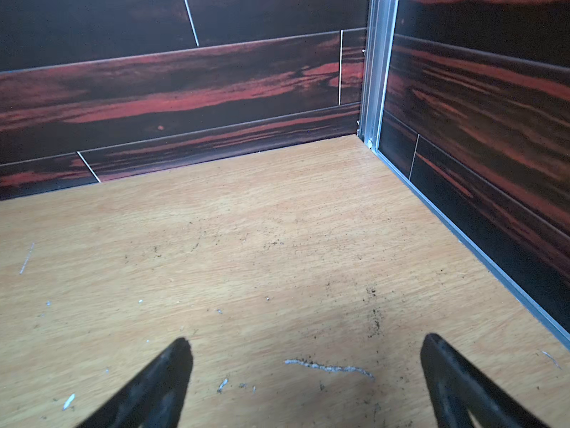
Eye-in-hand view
Input: closer to camera: the spot at pixel 69,258 or the spot at pixel 449,256?
Output: the spot at pixel 449,256
Input: the spot at pixel 239,202 vs the spot at pixel 522,189, which is further away
Output: the spot at pixel 239,202
Input: What is the depth value of the spot at pixel 53,313?
Output: 242 mm
Input: Can you tell how far the spot at pixel 445,322 is from the camera?
Output: 185 mm
Input: How far is the spot at pixel 53,313 to the spot at pixel 239,202?
Output: 206 mm
Input: From the camera, how far is the spot at pixel 207,118?
Output: 417 mm
Input: Report the point-to-point distance between the spot at pixel 207,118 and the spot at pixel 69,258.
Output: 261 mm
